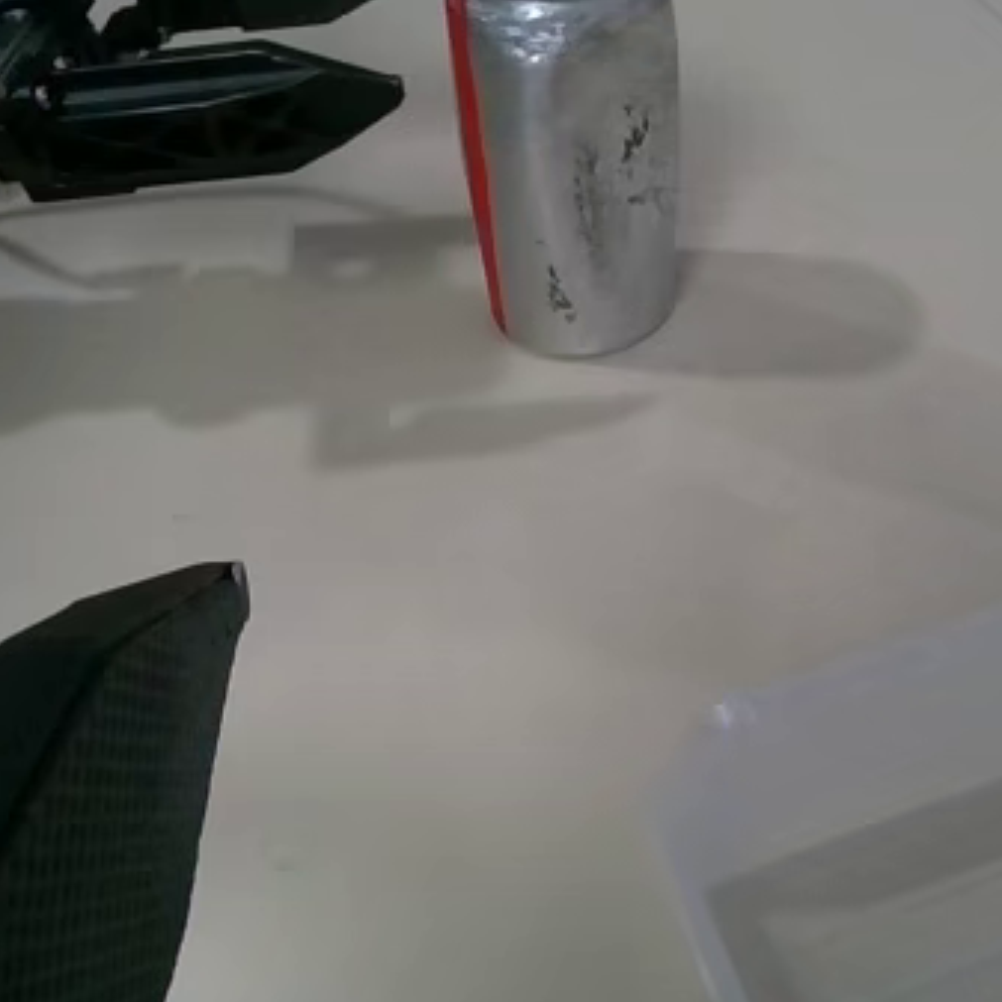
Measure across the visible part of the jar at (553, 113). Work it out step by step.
True span ≈ 5.5 cm
Endpoints: (460, 123), (678, 100)
Apparent span = √((678 - 460)² + (123 - 100)²) = 219 px
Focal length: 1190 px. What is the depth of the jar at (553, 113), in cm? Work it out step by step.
Depth = focal length × true span / apparent span = 1190 × 5.5 / 219 = 29.9 cm
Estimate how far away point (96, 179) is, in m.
0.277
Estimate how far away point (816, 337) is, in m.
0.336
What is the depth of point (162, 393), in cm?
34.6
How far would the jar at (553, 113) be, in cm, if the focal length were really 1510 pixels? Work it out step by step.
Depth = focal length × true span / apparent span = 1510 × 5.5 / 219 = 37.9 cm
